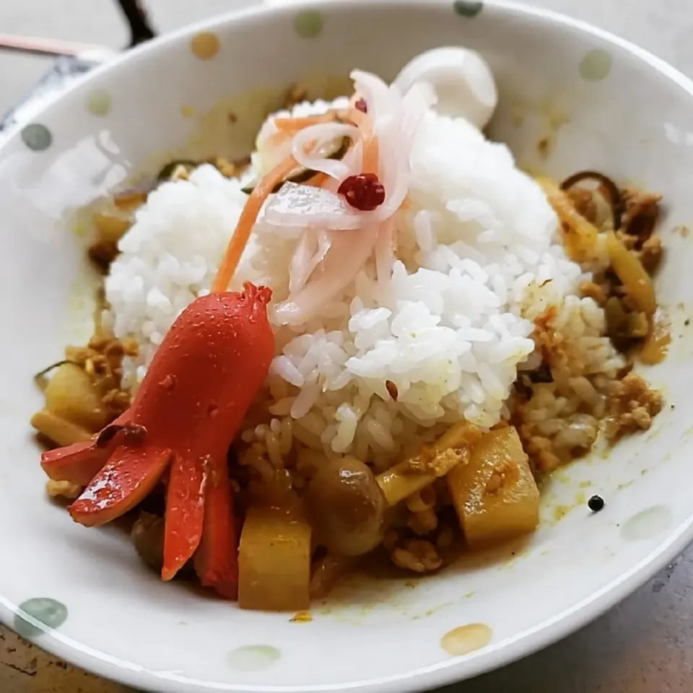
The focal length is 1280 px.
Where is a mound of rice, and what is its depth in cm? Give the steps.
Location: (380, 325)
Edge pixels: (109, 299), (600, 310)
Apparent span = √((600 − 109)² + (310 − 299)²) = 491 px
Real span ≈ 11.6 cm
Depth = focal length × real span ÷ apparent span = 1280 × 11.6 ÷ 491 = 30.2 cm
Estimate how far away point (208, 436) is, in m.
0.273
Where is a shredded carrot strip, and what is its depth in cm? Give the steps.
Location: (249, 222)
Edge pixels: (211, 291), (289, 156)
Apparent span = √((289 − 211)² + (291 − 156)²) = 156 px
Real span ≈ 3.7 cm
Depth = focal length × real span ÷ apparent span = 1280 × 3.7 ÷ 156 = 30.4 cm
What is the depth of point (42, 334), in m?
0.317
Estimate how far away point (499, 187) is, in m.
0.316
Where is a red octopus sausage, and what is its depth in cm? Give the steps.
Location: (185, 433)
Edge pixels: (163, 576), (247, 284)
Apparent span = √((247 − 163)² + (576 − 284)²) = 304 px
Real span ≈ 6.4 cm
Depth = focal length × real span ÷ apparent span = 1280 × 6.4 ÷ 304 = 26.9 cm
